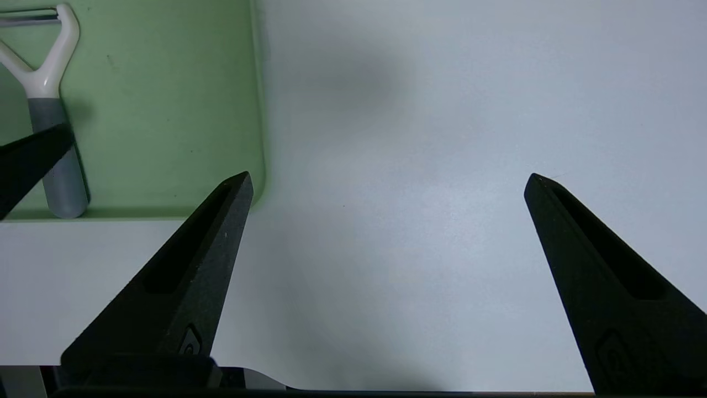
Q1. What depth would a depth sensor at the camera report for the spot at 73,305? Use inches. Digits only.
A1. 11.6

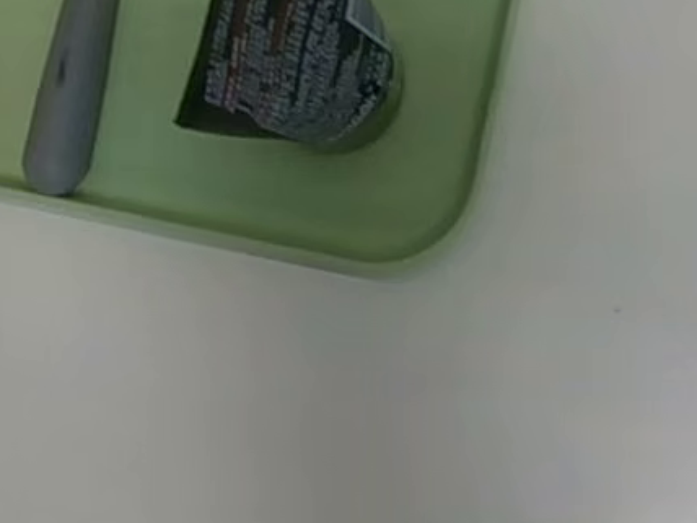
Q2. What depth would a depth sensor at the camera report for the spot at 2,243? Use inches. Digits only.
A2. 15.6

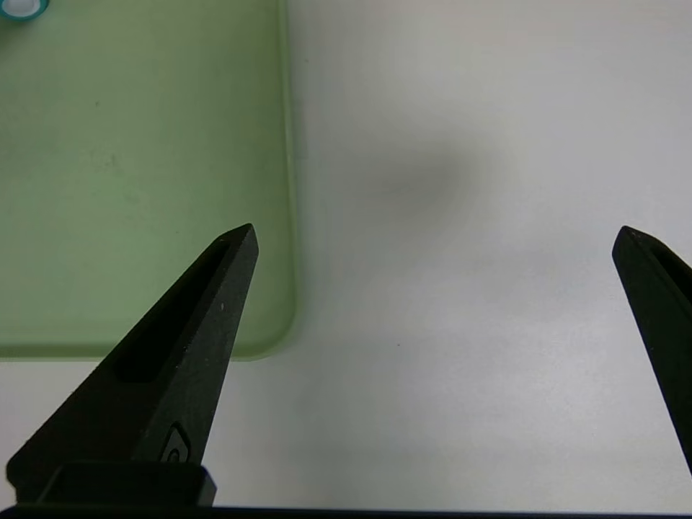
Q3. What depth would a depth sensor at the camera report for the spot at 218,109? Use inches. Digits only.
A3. 10.7

